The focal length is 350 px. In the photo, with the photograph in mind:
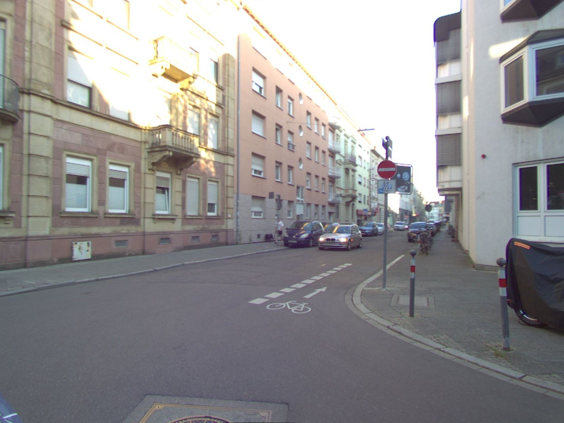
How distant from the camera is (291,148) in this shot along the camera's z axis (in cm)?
2896

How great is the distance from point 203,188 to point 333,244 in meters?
7.56

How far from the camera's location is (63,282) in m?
8.56

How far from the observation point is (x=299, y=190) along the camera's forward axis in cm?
3093

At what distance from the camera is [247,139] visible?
22.1 meters

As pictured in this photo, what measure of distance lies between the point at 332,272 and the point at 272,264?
2483mm

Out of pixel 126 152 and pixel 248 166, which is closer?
pixel 126 152

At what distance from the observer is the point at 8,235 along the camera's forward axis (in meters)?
9.60

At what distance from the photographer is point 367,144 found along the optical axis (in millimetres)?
56832

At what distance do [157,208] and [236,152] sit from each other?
711cm

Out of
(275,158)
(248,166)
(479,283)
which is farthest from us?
(275,158)

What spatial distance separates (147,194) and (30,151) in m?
4.76

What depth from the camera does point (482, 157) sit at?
1101 centimetres

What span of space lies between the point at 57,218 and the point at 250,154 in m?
13.1

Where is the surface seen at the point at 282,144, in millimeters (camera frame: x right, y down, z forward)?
(-9, -4983, 26841)

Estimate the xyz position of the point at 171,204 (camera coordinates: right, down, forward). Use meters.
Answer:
(-5.01, -0.30, 15.65)

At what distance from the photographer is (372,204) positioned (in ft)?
192

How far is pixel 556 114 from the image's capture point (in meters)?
9.39

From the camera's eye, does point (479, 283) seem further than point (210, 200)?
No

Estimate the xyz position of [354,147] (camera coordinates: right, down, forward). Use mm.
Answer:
(9731, -8482, 48558)

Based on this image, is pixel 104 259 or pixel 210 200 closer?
pixel 104 259

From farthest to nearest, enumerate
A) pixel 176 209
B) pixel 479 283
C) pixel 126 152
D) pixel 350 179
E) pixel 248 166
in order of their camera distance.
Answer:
pixel 350 179 → pixel 248 166 → pixel 176 209 → pixel 126 152 → pixel 479 283

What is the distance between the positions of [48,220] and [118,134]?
4.23 metres
